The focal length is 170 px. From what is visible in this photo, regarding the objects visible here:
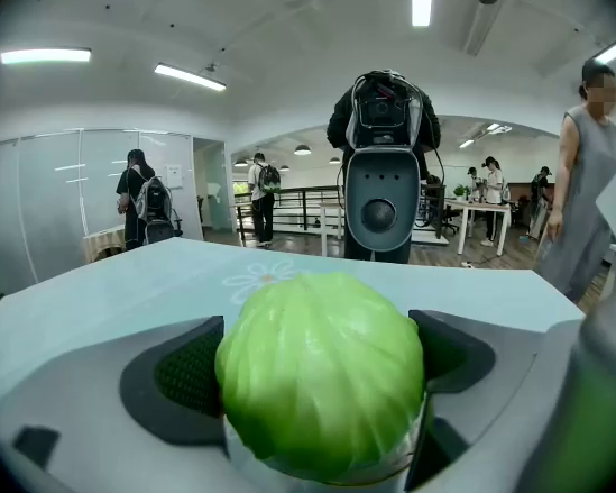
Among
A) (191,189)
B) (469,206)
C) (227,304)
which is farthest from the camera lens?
(191,189)

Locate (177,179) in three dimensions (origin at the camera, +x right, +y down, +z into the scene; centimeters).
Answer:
(-237.3, -119.7, 252.3)

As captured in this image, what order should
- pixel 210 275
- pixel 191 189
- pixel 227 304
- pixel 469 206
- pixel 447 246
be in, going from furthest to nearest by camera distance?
pixel 191 189 → pixel 447 246 → pixel 469 206 → pixel 210 275 → pixel 227 304

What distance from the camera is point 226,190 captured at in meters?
3.517

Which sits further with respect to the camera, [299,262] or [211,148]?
[211,148]

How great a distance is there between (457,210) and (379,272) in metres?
4.103

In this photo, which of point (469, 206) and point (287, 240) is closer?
point (469, 206)

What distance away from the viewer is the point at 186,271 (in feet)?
1.117

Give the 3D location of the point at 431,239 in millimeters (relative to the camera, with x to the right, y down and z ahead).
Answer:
(2052, -95, 2444)

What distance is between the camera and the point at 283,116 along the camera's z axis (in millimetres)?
2664

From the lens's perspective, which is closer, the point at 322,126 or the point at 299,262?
the point at 299,262

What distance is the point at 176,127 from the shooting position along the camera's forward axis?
2.240 metres

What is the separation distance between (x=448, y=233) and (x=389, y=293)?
398.2 centimetres

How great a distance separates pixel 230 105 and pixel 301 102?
1.852m

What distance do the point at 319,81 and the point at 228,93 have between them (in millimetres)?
2006

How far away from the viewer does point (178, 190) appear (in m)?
2.577

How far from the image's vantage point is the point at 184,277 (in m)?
0.308

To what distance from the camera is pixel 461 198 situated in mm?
2035

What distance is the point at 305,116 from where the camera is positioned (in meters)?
2.521

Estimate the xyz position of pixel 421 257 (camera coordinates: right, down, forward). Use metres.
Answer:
(1.509, 0.162, 2.009)

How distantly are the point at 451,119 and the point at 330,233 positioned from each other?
9.400ft

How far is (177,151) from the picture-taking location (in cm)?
240.0

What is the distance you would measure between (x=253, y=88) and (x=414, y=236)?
14.289ft
